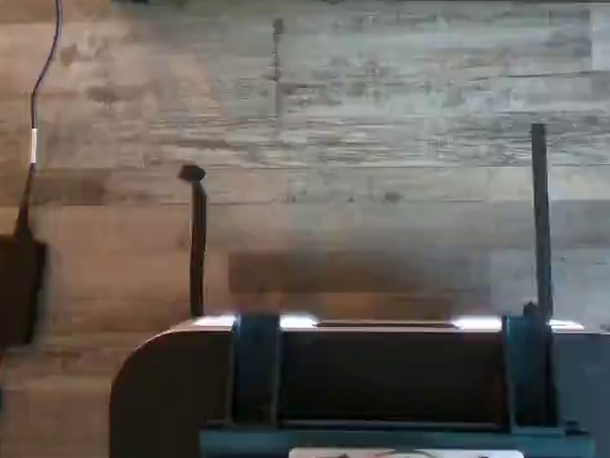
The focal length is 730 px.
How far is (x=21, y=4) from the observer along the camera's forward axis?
1020mm

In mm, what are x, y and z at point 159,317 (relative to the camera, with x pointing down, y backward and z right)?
(119, -1006, -196)

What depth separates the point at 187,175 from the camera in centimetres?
100.3

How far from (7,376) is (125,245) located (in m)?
0.234

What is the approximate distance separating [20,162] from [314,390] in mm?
590

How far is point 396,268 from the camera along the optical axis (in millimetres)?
983

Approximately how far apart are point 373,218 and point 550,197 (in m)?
0.237

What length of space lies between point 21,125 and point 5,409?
381 mm

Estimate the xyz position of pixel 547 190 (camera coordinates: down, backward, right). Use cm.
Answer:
(-5.1, -97.0, 32.2)

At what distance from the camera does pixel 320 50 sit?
989mm

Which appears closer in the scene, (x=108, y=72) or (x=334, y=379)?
(x=334, y=379)

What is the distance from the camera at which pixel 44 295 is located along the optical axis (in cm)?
101.6

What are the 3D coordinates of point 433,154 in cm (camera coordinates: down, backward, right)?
(-9.9, -97.9, 17.2)

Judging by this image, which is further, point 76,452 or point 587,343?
point 76,452

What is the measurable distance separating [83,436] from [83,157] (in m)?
0.373

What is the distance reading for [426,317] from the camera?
38.57 inches

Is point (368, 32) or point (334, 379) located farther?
point (368, 32)

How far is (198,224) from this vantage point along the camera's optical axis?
1.003m

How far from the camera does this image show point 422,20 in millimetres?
981

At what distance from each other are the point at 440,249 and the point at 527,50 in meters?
0.288

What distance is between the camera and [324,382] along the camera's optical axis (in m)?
0.643
